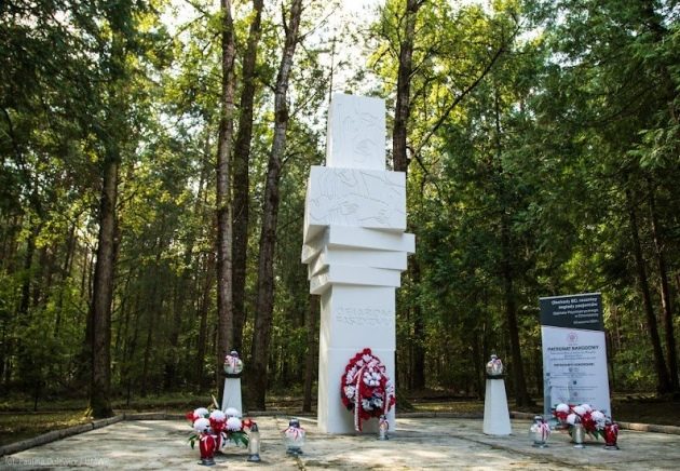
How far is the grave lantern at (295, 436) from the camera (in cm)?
578.9
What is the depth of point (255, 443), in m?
5.375
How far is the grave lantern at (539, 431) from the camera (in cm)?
650.4
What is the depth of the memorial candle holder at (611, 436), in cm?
642.2
